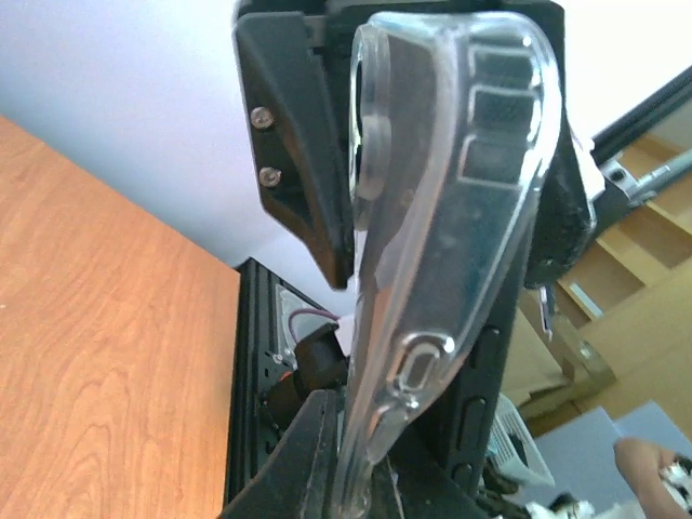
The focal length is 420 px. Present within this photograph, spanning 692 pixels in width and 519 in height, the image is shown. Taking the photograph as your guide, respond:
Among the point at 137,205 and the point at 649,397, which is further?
the point at 649,397

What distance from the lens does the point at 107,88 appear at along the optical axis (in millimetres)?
570

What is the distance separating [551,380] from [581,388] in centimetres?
21.9

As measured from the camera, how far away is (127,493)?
352 mm

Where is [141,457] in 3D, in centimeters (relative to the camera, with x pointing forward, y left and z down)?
(38.1, 18.3, 17.9)

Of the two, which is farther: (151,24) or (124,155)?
(124,155)

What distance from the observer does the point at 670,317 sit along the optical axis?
309.0cm

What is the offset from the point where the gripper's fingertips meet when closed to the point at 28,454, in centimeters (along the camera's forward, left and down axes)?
(22.1, 23.8, 11.2)

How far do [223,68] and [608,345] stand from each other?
3.601 meters

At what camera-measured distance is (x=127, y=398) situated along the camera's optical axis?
40.7 cm

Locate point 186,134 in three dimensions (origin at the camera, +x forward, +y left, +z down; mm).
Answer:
(624, 232, -187)

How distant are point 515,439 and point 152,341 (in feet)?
4.627

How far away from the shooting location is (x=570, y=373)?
3032 millimetres

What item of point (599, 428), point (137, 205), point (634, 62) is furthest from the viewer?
point (599, 428)

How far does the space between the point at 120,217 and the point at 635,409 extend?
11.375ft

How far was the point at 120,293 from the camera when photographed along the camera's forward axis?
0.485m

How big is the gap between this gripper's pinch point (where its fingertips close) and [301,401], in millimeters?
427

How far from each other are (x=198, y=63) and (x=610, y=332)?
366.3 cm

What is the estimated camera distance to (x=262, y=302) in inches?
27.67

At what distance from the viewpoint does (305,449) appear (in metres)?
0.065

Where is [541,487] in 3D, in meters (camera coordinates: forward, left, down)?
(1.513, -0.717, 0.818)

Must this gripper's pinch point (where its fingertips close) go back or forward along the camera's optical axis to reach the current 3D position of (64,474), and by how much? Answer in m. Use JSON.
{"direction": "forward", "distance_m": 0.230}

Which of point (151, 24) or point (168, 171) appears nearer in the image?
point (151, 24)

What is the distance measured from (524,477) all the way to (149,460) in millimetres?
1410

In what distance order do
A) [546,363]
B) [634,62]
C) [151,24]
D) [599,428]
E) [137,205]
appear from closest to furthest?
[151,24] < [137,205] < [634,62] < [599,428] < [546,363]

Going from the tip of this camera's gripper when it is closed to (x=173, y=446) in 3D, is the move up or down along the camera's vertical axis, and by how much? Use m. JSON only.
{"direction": "down", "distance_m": 0.147}

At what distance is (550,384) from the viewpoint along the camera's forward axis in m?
3.070
